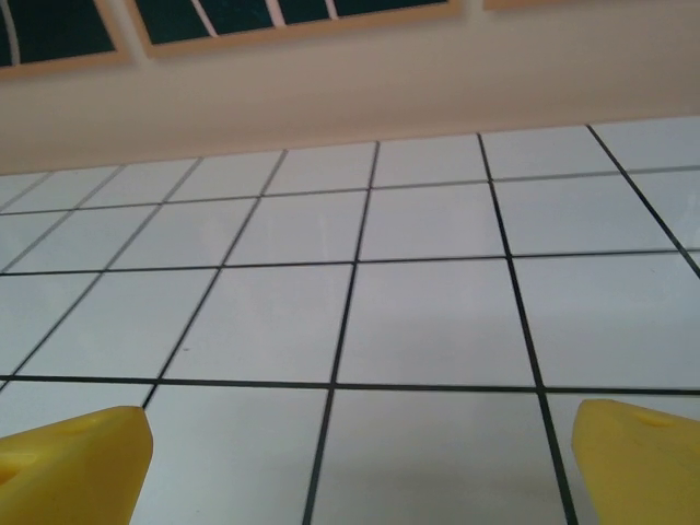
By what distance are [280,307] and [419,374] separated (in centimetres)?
10.0

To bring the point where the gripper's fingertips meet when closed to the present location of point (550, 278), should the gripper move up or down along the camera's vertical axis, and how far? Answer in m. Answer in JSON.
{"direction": "up", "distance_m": 0.028}

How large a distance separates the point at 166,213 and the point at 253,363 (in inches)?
8.56

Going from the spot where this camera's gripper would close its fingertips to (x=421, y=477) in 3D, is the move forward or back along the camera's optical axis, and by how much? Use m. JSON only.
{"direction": "forward", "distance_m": 0.085}

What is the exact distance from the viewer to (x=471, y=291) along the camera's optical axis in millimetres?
259

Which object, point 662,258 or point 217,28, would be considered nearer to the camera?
point 662,258

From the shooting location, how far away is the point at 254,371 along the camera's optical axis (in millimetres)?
235

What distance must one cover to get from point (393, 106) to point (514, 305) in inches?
11.25

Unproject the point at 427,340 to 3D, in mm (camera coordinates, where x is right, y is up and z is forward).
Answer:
(42, -40, 234)

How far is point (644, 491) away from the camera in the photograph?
7.1cm

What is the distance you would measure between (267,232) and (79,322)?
0.145 meters

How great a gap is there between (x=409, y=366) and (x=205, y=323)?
13.2 cm

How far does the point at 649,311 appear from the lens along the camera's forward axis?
22.7 centimetres

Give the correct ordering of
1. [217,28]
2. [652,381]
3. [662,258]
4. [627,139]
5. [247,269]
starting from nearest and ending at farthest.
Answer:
[652,381]
[662,258]
[247,269]
[627,139]
[217,28]

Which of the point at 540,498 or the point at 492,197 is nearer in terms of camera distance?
the point at 540,498

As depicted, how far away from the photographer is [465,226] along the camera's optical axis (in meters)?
0.310

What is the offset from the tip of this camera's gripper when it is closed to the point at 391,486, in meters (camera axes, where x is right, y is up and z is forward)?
(0.015, -0.056, 0.084)

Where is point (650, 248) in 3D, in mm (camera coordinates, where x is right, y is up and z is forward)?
(185, 11, 264)

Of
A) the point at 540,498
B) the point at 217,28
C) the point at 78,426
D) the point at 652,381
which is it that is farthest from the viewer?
the point at 217,28

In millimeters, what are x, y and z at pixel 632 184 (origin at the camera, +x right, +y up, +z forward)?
(213, 62, 322)

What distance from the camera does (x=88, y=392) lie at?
241 millimetres

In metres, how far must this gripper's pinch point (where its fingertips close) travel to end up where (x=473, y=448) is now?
0.113

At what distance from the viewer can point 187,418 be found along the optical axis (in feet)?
0.714

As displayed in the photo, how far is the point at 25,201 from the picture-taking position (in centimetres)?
46.5

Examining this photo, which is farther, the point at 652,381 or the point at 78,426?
the point at 652,381

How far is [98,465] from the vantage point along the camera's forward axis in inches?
3.04

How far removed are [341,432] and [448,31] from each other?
375 millimetres
